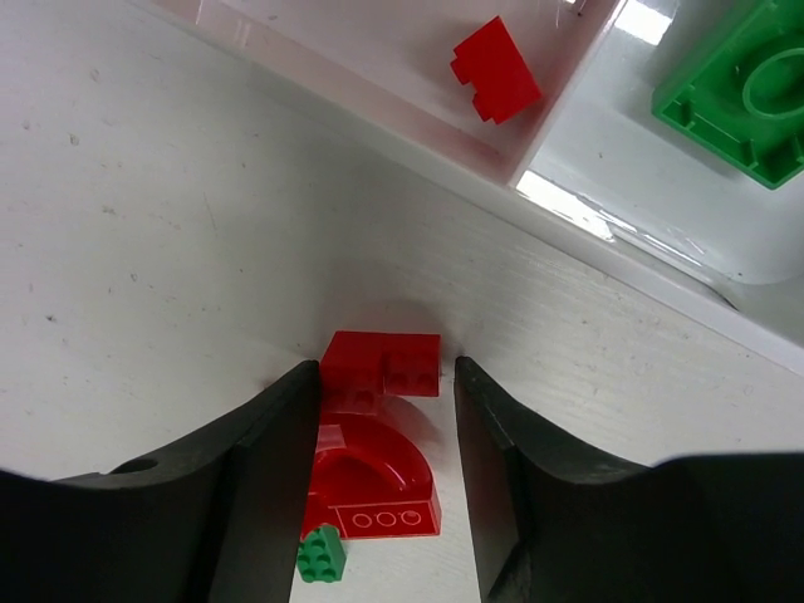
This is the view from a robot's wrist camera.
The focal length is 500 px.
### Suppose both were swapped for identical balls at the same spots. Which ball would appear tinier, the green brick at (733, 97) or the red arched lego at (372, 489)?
The red arched lego

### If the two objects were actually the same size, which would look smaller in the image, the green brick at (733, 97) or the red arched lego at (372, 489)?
The red arched lego

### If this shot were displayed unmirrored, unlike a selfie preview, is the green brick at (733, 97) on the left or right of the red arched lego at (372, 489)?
Right

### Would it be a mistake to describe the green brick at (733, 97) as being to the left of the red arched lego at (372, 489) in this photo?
Yes

